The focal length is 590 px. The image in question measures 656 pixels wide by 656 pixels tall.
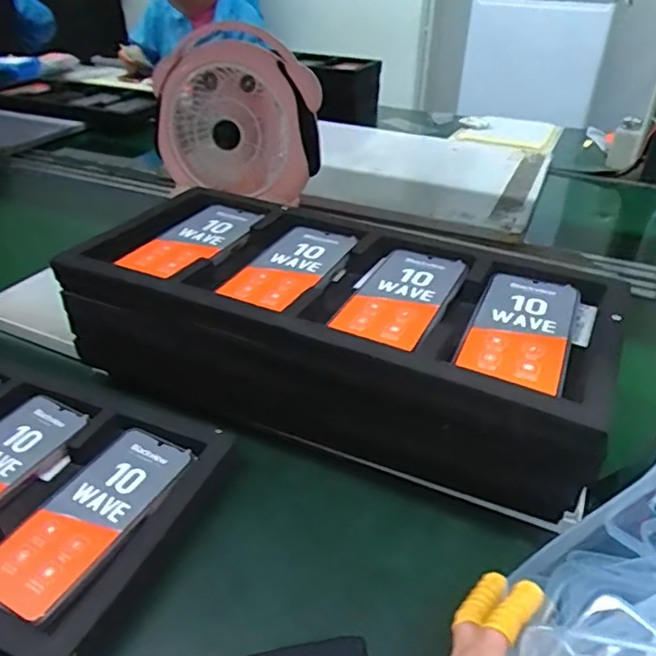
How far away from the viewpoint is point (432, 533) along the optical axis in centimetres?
48.0

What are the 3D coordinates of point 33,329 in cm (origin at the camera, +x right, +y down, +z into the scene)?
(-34.1, 0.2, 68.4)

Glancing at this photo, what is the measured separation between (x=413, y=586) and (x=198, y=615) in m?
0.160

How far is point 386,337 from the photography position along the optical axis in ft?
1.556

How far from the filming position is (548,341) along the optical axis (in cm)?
46.7

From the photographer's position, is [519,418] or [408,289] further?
[408,289]

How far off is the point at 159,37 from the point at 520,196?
124.0 centimetres

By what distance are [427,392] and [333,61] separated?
1275 millimetres

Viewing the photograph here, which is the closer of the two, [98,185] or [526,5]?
[98,185]

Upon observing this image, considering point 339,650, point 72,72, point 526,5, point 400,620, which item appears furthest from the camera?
point 526,5

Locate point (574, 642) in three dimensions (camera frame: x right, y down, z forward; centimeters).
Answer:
(13.2, 16.8, 31.7)

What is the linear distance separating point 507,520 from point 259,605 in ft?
0.681

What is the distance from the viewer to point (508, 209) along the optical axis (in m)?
1.014

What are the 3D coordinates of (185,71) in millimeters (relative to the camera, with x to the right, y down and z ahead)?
(-196, -354, 815)

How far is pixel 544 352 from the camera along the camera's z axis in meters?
0.456

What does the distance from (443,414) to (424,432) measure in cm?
3.5

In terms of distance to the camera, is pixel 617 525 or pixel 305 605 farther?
pixel 305 605

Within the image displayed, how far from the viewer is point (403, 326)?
48.6 centimetres

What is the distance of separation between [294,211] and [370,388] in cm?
27.6

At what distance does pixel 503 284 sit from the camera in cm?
53.9

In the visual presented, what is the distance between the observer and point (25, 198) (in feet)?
3.478

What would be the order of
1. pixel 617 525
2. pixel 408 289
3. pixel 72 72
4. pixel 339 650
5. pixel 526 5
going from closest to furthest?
1. pixel 339 650
2. pixel 617 525
3. pixel 408 289
4. pixel 72 72
5. pixel 526 5

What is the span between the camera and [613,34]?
194.9 centimetres
